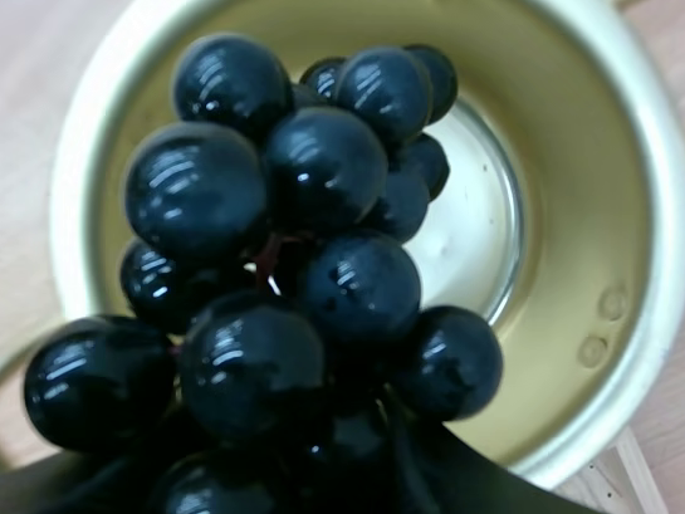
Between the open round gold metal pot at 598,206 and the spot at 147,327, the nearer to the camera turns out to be the spot at 147,327.
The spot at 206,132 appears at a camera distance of 3 inches.
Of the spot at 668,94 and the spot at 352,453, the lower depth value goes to the spot at 352,453.
